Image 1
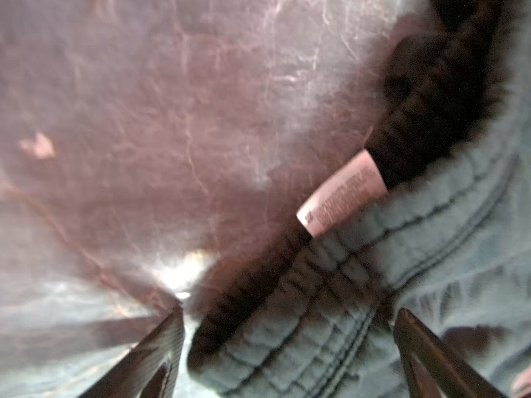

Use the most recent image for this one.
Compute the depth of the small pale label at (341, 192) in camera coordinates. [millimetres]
92 mm
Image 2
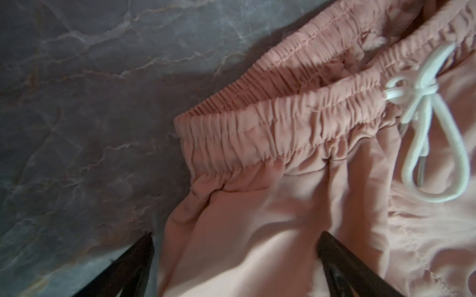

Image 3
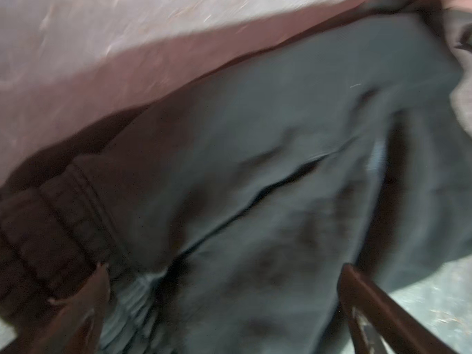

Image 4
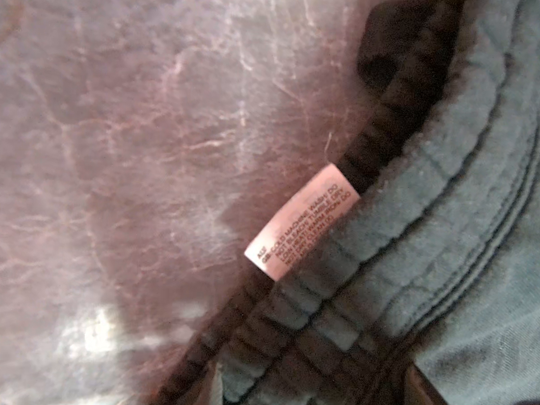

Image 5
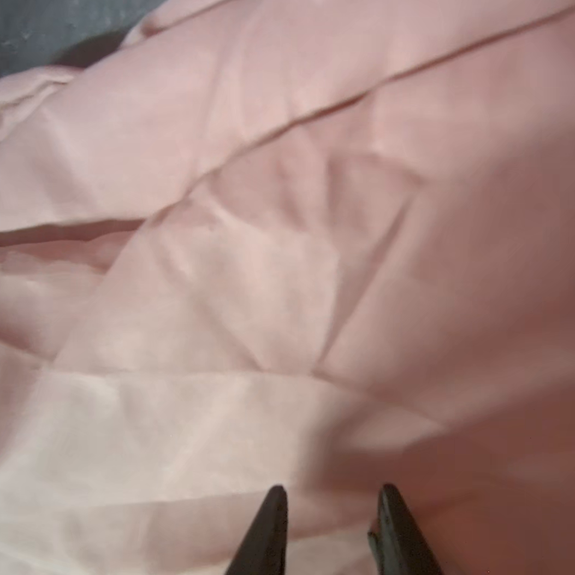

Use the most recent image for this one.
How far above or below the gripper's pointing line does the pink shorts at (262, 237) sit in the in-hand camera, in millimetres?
Up by 59 mm
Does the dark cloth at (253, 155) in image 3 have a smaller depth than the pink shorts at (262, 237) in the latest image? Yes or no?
No
